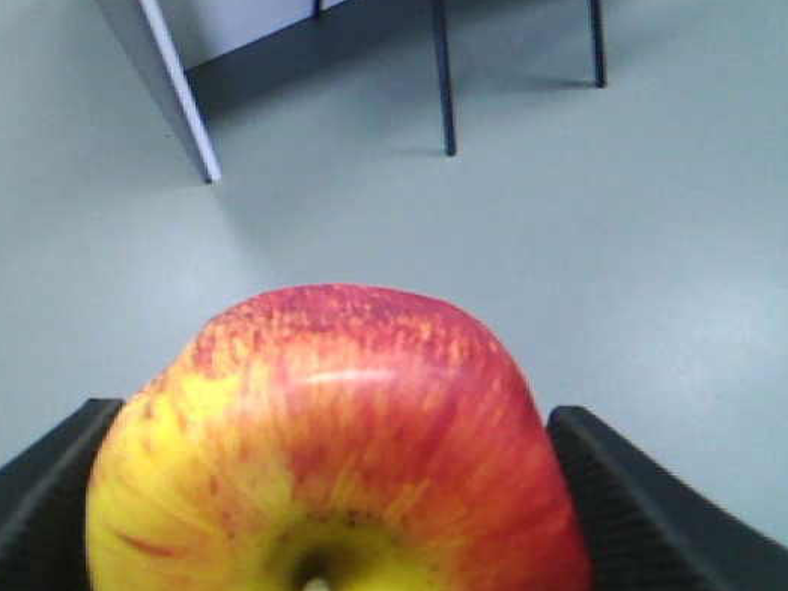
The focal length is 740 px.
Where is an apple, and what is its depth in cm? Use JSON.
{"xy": [334, 481], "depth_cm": 8.9}
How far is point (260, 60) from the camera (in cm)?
165.1
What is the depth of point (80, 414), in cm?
11.5
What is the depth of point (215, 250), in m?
1.389
